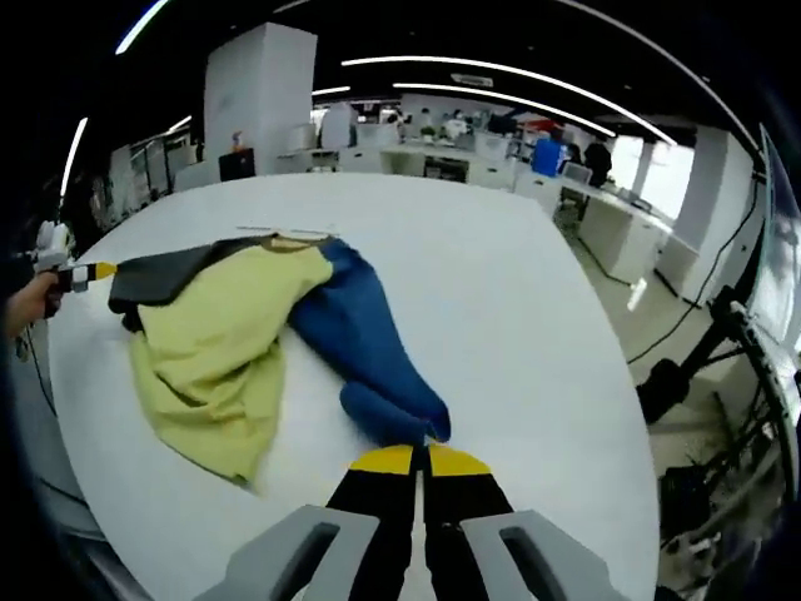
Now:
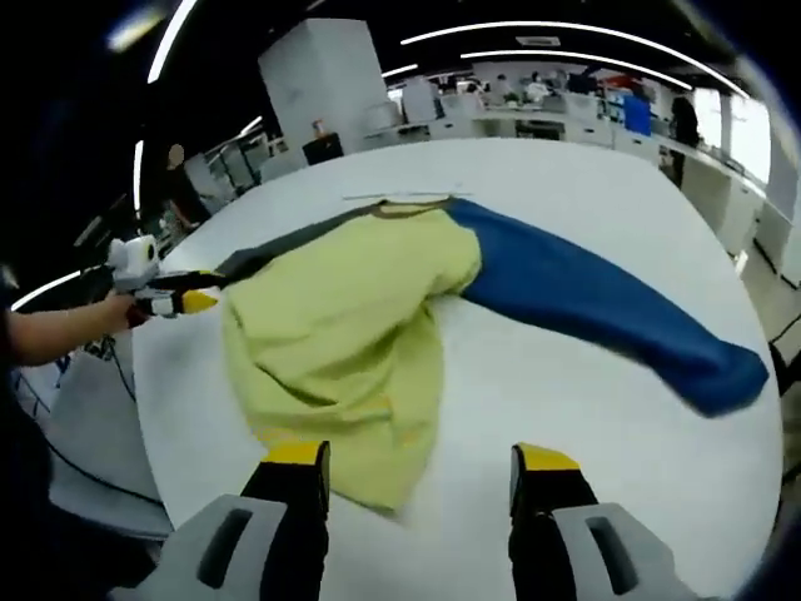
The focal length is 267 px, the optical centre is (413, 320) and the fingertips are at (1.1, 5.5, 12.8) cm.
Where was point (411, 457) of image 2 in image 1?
[258, 443]
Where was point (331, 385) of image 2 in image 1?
[206, 391]
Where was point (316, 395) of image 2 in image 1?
[195, 398]
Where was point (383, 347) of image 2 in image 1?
[244, 365]
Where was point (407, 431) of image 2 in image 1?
[256, 424]
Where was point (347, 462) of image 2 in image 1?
[214, 447]
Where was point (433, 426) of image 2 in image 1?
[274, 420]
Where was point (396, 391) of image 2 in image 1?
[248, 396]
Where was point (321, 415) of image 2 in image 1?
[197, 412]
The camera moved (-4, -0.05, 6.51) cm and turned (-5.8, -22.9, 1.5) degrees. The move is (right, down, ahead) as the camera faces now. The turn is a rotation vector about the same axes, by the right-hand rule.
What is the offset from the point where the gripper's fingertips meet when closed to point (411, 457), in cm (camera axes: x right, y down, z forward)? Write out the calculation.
In image 1: (258, 443)
Lens distortion: too large to triangulate
Depth by eye ~ 13.4 cm
Right of the camera ~ -0.1 cm
Down from the camera ~ 7.6 cm
From the fingertips = (right, down, depth) - fingertips = (-0.1, 7.6, 13.4) - (1.1, 5.5, 12.8) = (-1.2, 2.1, 0.6) cm
Between the fingers? no
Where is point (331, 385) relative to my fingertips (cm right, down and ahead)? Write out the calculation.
In image 1: (206, 391)
Lens distortion: too large to triangulate
Depth by eye ~ 17.7 cm
Right of the camera ~ -5.8 cm
Down from the camera ~ 4.5 cm
From the fingertips = (right, down, depth) - fingertips = (-5.8, 4.5, 17.7) - (1.1, 5.5, 12.8) = (-6.9, -1.0, 4.9) cm
Between the fingers? no
